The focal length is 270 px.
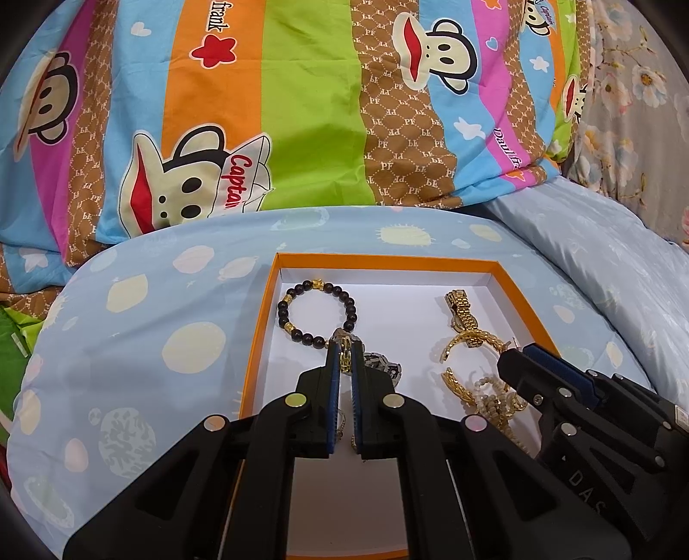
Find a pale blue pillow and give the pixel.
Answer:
(603, 259)

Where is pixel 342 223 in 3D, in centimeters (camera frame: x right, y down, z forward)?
(-0.2, -6.8, 31.3)

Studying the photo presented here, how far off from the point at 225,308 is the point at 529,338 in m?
0.249

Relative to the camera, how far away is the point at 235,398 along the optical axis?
0.466ft

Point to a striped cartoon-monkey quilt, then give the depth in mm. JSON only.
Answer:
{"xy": [302, 129], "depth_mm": 306}

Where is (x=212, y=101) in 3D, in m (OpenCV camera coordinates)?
(-0.170, -0.232, 0.255)

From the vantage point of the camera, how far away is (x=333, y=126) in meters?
0.318

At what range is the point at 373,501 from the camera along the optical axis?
10.3 centimetres

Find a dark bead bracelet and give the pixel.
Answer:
(319, 310)

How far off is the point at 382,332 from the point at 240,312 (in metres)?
0.110

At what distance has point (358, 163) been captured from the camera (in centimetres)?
34.6

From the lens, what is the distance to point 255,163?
1.004ft

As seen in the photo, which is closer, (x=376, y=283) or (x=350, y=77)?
(x=376, y=283)

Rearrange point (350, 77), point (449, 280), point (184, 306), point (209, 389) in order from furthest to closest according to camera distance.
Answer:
point (350, 77) > point (449, 280) > point (184, 306) > point (209, 389)

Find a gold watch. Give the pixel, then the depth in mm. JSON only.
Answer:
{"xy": [463, 310], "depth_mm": 205}

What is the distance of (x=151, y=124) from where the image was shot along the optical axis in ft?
0.722

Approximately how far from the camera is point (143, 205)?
255 mm

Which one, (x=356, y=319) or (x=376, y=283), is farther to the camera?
(x=376, y=283)

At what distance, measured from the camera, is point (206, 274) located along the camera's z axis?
22.3 cm

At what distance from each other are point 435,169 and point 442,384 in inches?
12.25

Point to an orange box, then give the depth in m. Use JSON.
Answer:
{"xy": [388, 261], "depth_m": 0.222}

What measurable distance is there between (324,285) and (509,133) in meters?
0.555
